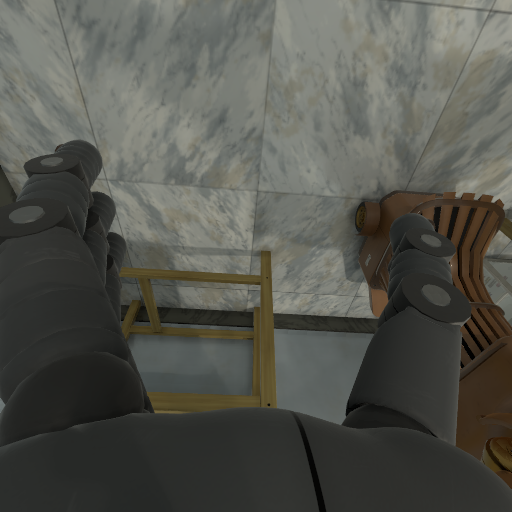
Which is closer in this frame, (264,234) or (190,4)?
(190,4)

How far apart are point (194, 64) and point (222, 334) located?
1.173 metres

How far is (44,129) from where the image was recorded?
976 millimetres

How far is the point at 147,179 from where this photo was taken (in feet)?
3.602

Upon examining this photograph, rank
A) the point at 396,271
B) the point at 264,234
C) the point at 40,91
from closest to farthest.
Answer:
the point at 396,271 < the point at 40,91 < the point at 264,234

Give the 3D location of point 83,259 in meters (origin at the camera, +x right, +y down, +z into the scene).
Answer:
(-0.039, 0.001, 0.062)

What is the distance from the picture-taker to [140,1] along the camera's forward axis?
75.8cm

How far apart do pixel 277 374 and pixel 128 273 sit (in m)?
0.851

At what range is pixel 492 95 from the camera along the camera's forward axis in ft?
2.959

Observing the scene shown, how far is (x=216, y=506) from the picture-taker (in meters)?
0.026

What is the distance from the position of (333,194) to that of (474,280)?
1.857 feet

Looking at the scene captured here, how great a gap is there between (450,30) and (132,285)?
5.347 feet

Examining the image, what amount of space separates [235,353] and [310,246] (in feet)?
2.218

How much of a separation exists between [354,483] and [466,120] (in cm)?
126.4

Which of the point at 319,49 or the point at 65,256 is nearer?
the point at 65,256

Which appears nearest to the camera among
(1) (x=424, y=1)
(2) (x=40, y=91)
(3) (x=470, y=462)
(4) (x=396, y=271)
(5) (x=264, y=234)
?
(3) (x=470, y=462)

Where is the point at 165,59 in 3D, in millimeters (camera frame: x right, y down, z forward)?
(-276, -599, 843)

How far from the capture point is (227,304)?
62.98 inches

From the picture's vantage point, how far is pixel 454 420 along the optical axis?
63 mm

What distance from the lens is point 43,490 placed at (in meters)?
0.027

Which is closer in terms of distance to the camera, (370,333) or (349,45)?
(349,45)

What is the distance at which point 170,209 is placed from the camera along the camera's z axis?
118.7 centimetres

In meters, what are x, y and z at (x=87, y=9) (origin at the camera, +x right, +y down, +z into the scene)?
(-0.469, -0.685, 0.769)
